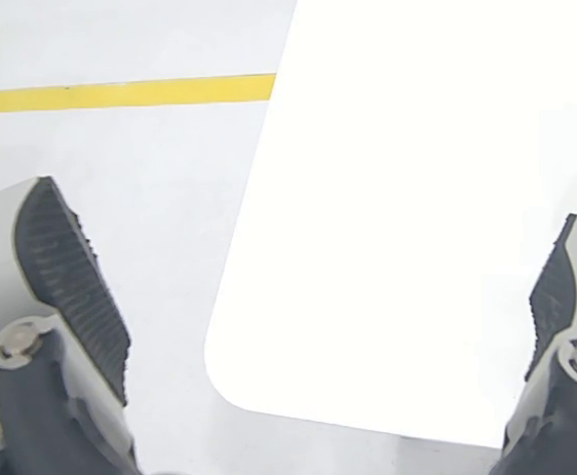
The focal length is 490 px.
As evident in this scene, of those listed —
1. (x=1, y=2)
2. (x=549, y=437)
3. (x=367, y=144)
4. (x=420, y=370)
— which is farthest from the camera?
(x=1, y=2)

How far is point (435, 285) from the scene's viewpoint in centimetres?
36.1

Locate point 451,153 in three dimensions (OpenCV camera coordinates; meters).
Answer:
(0.138, -0.071, 0.406)

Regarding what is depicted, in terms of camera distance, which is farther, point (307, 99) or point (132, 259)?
point (132, 259)

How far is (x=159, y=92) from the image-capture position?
57.80 inches

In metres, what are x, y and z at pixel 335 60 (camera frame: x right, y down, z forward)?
(0.048, -0.182, 0.488)

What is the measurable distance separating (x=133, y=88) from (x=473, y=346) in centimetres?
142.4

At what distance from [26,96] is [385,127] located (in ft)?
5.203

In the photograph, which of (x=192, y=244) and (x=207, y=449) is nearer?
(x=207, y=449)

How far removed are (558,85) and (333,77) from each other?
206 millimetres

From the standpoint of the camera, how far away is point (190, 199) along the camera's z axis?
1249 mm

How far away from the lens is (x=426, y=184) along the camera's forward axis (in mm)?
399

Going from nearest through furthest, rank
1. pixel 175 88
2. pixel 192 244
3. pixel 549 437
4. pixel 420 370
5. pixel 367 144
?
pixel 549 437
pixel 420 370
pixel 367 144
pixel 192 244
pixel 175 88

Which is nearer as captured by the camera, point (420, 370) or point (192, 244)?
point (420, 370)

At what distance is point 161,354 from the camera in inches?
42.25

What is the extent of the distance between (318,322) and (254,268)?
0.236ft

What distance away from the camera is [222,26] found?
1.542 metres

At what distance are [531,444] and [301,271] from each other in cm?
31.9

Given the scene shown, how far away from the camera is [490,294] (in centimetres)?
34.7

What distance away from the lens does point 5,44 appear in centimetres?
182.1

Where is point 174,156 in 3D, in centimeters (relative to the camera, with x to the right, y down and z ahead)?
(-31.1, -22.1, 133.4)

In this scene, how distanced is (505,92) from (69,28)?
70.57 inches

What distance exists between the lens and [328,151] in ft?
1.442
